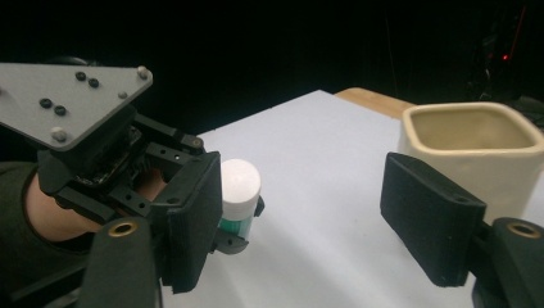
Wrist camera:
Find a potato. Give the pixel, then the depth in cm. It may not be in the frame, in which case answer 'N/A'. N/A
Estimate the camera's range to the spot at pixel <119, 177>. 17.8 cm
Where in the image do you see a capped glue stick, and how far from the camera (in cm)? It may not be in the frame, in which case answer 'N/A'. <239, 193>, 17.3 cm
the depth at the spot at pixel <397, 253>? 24.7 cm
